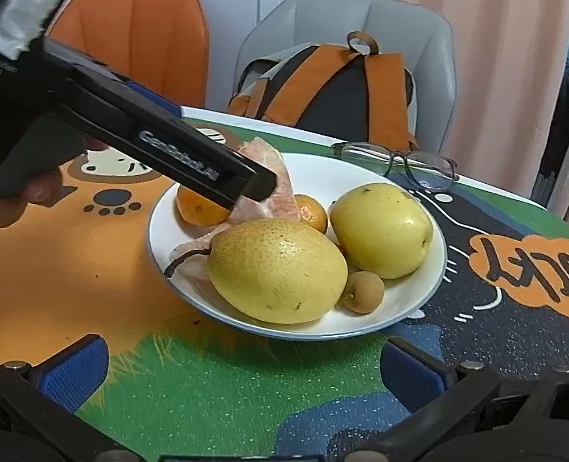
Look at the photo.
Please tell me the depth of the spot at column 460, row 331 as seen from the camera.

26.7 cm.

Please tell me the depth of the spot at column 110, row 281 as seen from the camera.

27.9 cm.

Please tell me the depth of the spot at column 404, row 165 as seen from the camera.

43.8 cm.

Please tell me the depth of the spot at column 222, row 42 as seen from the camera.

107.1 cm.

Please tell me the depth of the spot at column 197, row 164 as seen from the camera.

16.0 cm.

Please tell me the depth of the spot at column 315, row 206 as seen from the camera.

29.9 cm.

